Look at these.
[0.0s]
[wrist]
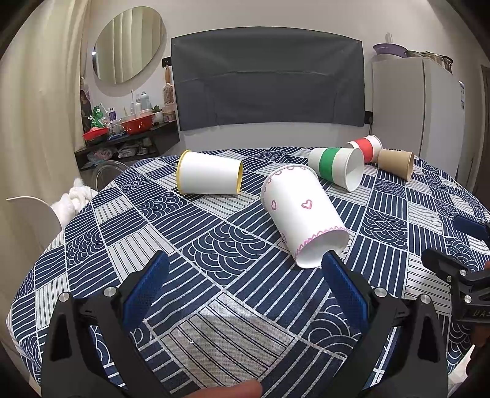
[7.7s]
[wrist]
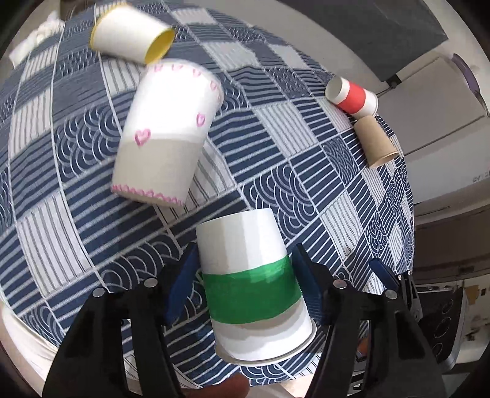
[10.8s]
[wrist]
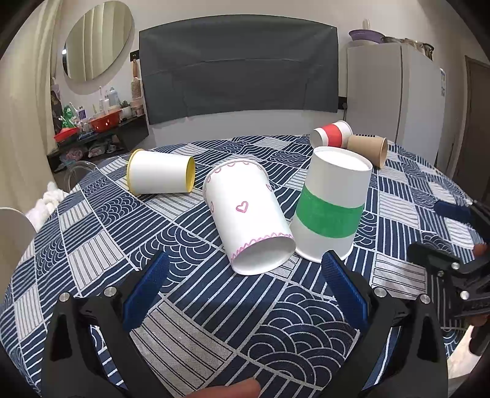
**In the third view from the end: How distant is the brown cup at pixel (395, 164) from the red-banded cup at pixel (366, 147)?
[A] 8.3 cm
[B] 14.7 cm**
A

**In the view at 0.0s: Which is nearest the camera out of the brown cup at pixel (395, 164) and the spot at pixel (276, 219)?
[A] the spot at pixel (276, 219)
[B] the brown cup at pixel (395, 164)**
A

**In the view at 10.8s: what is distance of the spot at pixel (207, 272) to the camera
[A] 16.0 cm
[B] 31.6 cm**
A

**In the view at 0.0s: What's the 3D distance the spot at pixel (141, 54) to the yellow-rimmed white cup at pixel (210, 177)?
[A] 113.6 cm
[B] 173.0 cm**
A

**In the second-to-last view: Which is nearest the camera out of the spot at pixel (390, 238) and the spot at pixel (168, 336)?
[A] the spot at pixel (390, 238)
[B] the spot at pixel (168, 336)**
B

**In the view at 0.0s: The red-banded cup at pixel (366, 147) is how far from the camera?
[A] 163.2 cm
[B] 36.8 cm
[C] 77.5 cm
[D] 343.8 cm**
B

